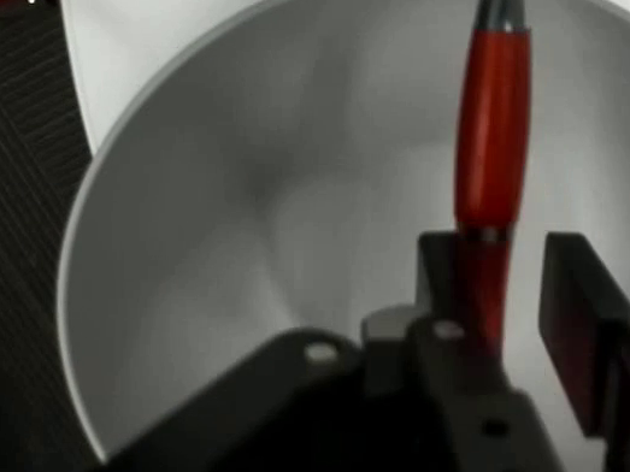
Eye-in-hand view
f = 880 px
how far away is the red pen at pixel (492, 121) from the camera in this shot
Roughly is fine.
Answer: Roughly 0.17 meters.
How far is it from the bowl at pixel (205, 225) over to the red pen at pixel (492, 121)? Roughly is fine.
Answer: Roughly 0.10 meters.
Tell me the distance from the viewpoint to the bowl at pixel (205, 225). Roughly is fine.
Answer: Roughly 0.24 meters.
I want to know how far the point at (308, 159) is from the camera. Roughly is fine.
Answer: Roughly 0.25 meters.
